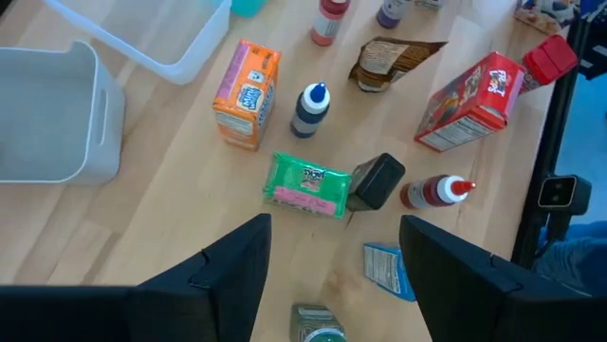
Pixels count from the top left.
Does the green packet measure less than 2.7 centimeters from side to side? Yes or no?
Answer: no
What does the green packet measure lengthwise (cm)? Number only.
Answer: 7.3
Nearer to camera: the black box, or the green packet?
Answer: green packet
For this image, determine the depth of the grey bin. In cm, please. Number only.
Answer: 35.0
